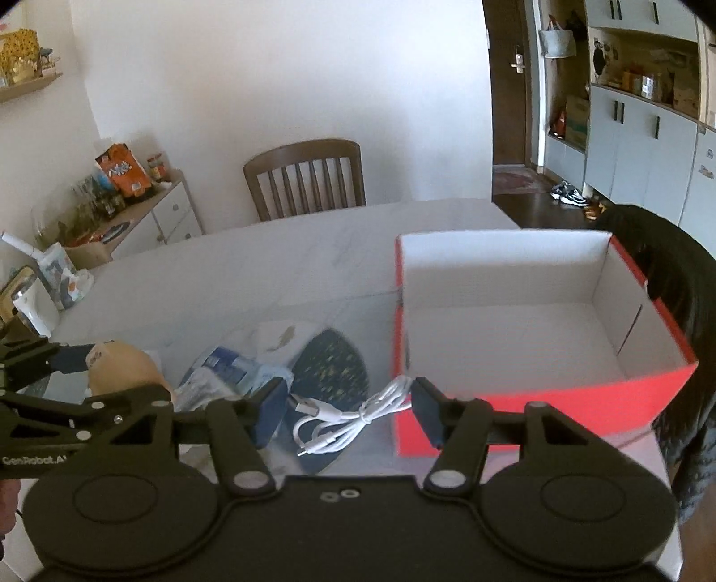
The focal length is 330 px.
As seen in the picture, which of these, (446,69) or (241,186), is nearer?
(446,69)

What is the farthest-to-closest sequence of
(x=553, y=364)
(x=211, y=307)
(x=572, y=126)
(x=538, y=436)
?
(x=572, y=126), (x=211, y=307), (x=553, y=364), (x=538, y=436)

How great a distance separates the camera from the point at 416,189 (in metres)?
1.318

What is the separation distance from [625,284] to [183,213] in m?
1.400

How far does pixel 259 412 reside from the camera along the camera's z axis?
9.7cm

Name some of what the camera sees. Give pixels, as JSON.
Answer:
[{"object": "open red cardboard shoebox", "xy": [537, 394]}, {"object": "coiled white USB cable", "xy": [345, 425]}]

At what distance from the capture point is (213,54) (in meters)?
0.900

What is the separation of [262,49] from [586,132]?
2.289 metres

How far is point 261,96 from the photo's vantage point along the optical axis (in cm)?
104.1

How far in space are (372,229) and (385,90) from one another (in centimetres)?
80.1

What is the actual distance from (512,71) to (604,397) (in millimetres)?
3160

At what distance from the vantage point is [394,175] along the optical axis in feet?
4.200

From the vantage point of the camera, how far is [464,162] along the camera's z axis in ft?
4.063

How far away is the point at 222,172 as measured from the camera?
4.017 feet

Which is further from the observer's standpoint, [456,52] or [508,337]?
[456,52]

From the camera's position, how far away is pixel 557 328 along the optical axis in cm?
36.0

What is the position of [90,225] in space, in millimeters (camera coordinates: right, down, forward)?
(-934, -288, 903)

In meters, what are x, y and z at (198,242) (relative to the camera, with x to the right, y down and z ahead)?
(-0.347, -0.145, 0.699)
